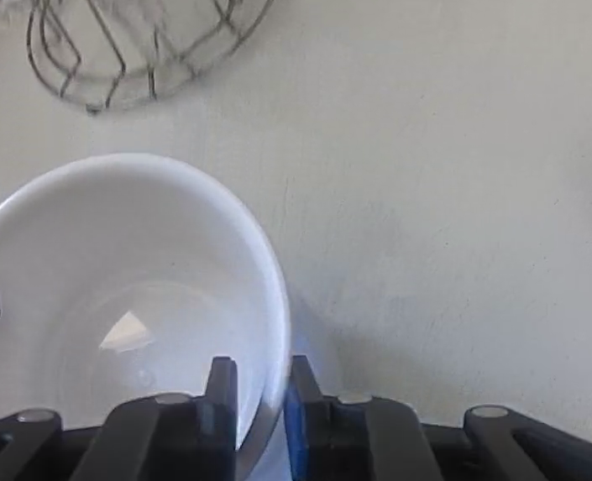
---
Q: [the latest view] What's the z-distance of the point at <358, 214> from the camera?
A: 0.273 meters
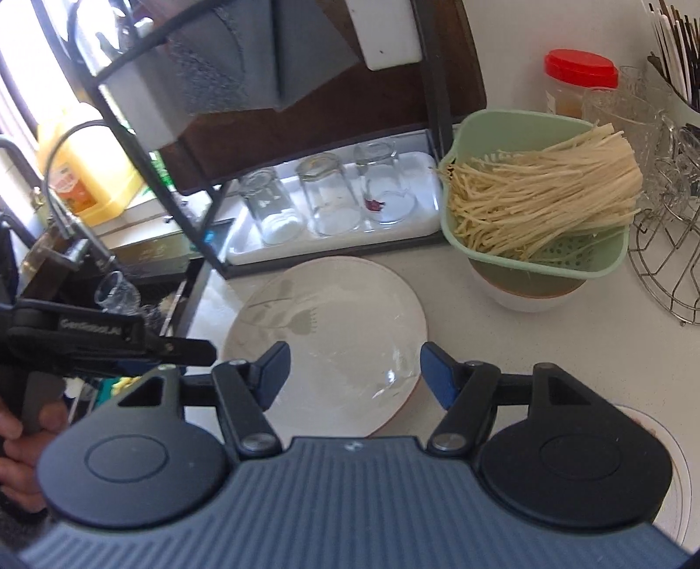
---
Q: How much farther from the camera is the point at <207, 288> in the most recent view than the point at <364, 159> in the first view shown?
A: 0.113 meters
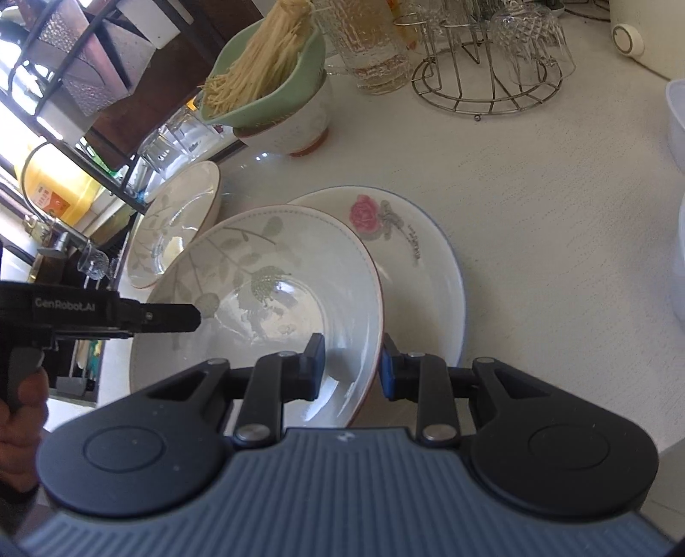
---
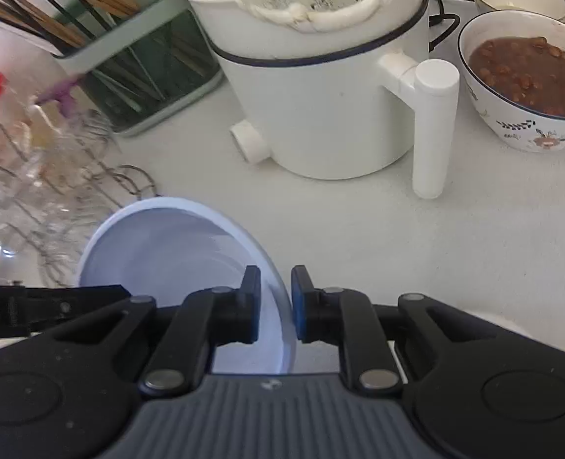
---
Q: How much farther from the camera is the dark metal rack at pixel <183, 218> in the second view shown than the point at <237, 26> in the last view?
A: 0.141 meters
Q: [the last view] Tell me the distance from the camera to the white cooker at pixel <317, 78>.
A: 0.205 meters
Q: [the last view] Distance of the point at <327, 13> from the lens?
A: 0.167 meters
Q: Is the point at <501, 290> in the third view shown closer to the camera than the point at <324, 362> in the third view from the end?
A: Yes
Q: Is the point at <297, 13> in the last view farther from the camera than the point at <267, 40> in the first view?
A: No
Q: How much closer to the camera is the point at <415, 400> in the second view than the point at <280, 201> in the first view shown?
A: 0.042 meters
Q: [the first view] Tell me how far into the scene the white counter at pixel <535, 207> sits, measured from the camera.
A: 0.254 meters
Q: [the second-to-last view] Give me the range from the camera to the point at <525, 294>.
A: 0.172 meters
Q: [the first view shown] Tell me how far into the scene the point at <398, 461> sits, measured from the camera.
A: 0.079 meters
